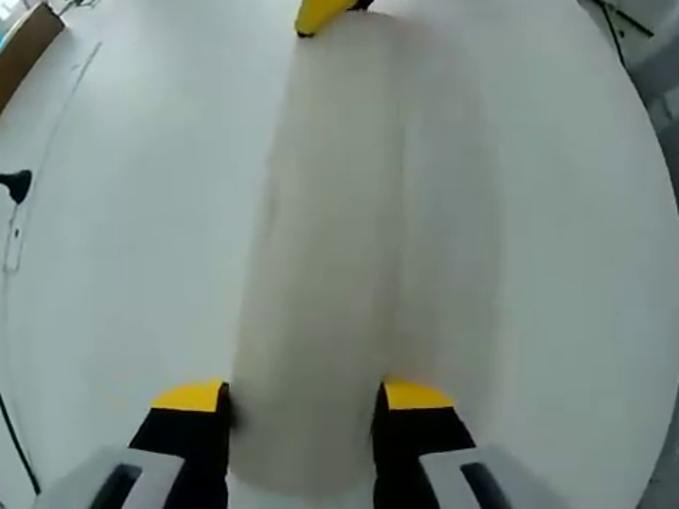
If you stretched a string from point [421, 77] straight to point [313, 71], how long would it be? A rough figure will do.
0.06 m

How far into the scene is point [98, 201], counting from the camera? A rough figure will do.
0.16 m

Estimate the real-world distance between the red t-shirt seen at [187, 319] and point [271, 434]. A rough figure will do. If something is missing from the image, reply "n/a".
n/a

